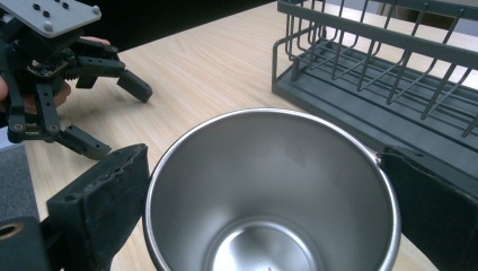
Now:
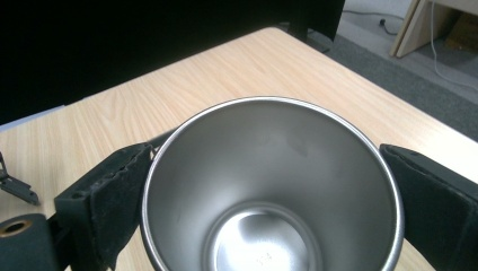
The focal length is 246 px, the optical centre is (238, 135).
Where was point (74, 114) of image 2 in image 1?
[144, 52]
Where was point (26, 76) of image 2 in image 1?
hidden
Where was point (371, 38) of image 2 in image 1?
hidden
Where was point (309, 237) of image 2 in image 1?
moved
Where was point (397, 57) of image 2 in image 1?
hidden
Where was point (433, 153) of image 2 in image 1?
[465, 47]
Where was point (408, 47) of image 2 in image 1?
hidden
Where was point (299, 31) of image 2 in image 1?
hidden
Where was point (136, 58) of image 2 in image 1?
hidden
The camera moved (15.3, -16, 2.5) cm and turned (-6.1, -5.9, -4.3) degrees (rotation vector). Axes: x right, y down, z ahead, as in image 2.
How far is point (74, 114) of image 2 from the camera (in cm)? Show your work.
In image 1: (144, 52)
Lens distortion: small
Without the rotation = (144, 52) rotated by (6.1, 5.9, 4.3) degrees = (176, 19)
Disparity in x = 176 - 74 = 102 px
Pixels from centre = 176 - 238 = -62 px
Depth = (focal length * move right - pixels from centre * move ahead) / disparity = (246 * 15.3 - (-62) * 2.5) / 102 = (3763.8 - (-155)) / 102 = 3918.8 / 102 = 38.4 cm
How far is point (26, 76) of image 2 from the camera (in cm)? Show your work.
In image 1: hidden, so can't triangulate
Estimated depth: about 77.1 cm
